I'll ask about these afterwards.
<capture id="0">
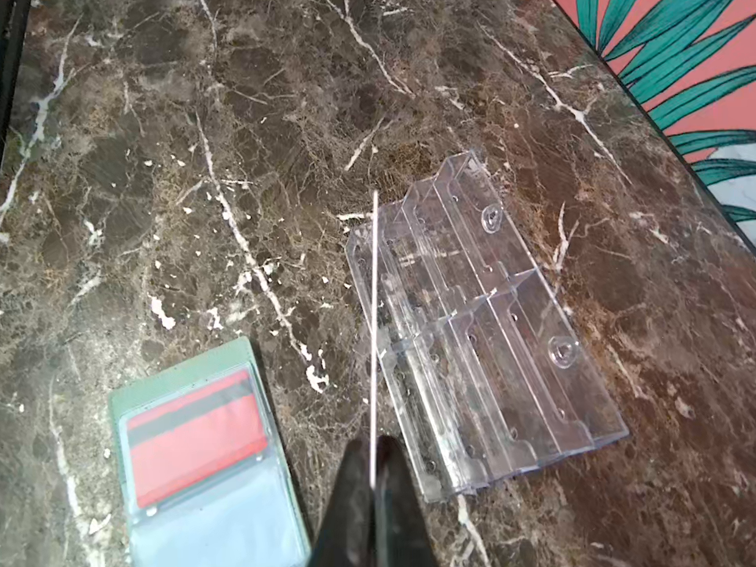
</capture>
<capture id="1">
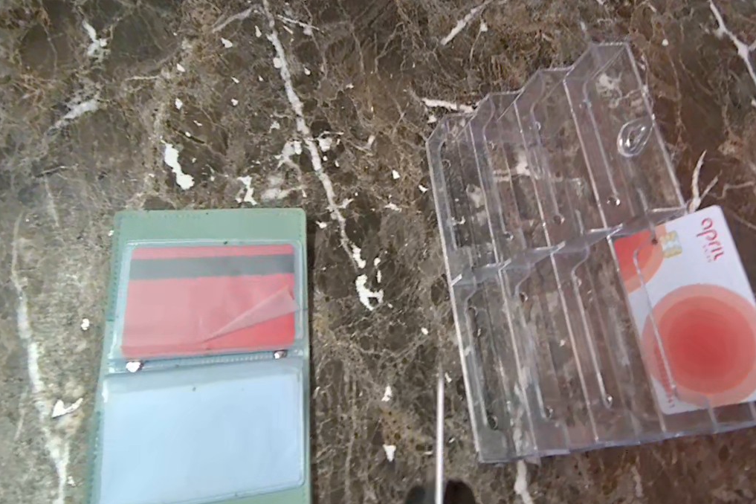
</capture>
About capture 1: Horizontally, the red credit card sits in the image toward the left.
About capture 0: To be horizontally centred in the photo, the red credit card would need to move right.
